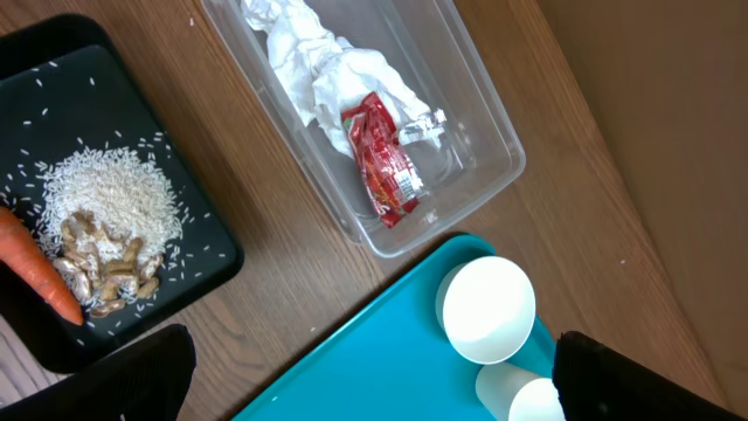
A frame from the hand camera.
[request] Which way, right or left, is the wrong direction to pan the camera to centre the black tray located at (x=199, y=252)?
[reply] right
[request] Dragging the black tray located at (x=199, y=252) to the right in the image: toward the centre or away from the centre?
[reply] toward the centre
